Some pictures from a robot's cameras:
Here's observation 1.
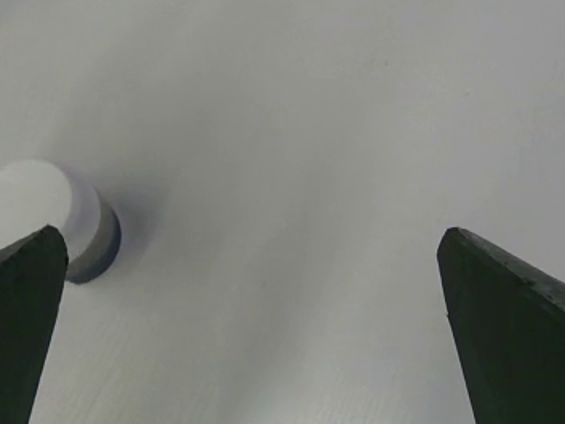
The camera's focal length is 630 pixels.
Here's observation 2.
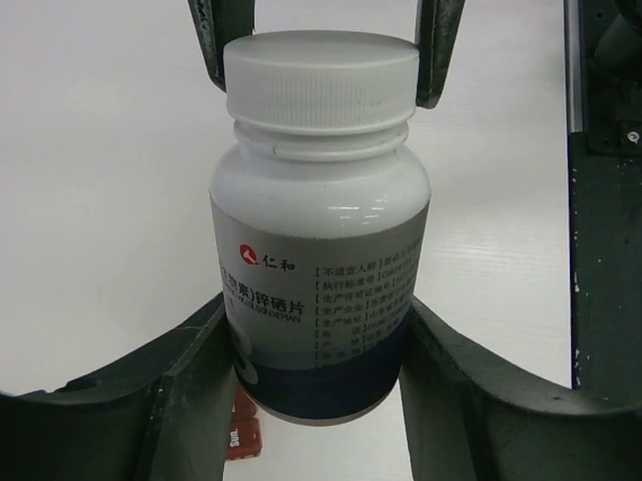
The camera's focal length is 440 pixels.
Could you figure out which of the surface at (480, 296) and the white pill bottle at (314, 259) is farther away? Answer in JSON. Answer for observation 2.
{"estimate": "surface at (480, 296)"}

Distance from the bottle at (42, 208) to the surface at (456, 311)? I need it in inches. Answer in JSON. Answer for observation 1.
{"estimate_in": 7.3}

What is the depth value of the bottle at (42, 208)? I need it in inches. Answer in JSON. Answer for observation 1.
{"estimate_in": 10.3}

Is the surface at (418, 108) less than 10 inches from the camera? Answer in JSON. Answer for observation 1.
{"estimate": false}

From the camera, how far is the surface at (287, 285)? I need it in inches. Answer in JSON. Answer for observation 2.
{"estimate_in": 3.5}

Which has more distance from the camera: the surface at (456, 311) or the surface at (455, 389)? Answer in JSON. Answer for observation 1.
{"estimate": "surface at (455, 389)"}

